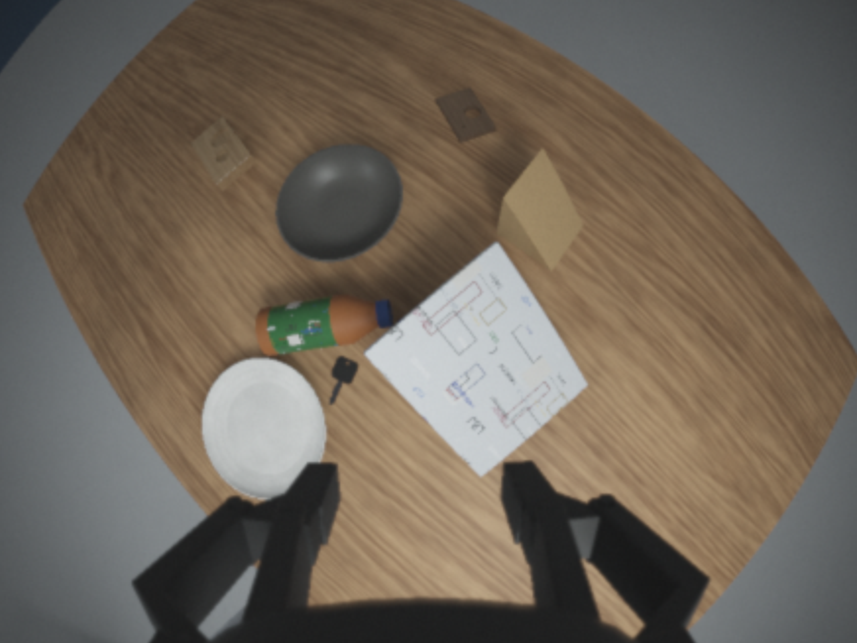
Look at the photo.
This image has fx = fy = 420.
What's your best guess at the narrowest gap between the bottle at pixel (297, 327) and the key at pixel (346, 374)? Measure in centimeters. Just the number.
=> 1.6
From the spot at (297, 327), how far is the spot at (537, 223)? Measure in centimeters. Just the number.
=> 27.6
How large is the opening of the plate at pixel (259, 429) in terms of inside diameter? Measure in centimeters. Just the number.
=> 16.5
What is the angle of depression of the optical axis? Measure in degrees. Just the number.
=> 80
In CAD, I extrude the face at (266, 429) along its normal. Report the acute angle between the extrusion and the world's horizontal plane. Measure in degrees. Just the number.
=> 90
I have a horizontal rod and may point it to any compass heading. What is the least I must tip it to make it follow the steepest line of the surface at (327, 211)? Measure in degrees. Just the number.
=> 1
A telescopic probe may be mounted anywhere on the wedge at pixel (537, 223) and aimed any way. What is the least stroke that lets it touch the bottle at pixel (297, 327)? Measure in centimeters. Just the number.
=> 14.7
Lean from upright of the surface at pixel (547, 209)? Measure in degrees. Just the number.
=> 40
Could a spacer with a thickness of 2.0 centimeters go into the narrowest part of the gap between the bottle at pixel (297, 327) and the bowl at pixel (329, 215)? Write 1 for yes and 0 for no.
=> 1
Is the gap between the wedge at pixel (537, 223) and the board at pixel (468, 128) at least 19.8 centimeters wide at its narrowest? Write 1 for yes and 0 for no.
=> 0
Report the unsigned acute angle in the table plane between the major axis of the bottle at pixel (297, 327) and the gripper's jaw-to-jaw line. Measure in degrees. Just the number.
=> 6
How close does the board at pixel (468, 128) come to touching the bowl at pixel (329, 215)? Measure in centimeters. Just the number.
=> 9.9
